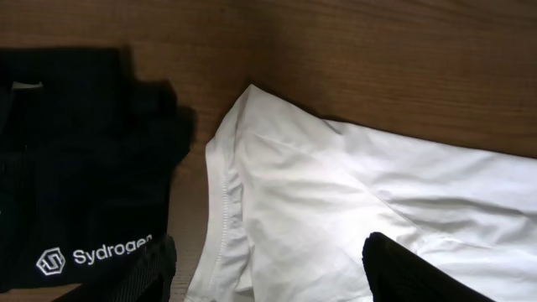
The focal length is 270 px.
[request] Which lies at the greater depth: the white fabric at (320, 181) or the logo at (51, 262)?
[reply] The white fabric is farther.
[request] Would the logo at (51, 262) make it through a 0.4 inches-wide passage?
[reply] no
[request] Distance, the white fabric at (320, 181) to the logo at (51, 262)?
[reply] Somewhere around 9.9 inches.
